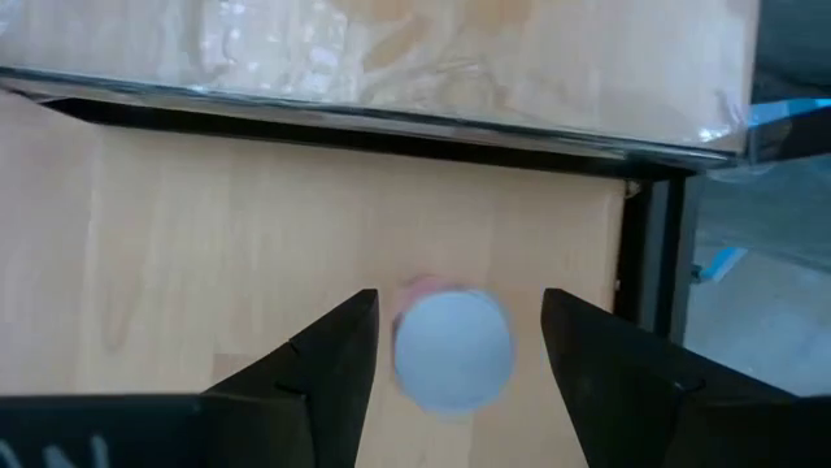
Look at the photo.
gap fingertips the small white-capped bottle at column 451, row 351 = 2.0cm
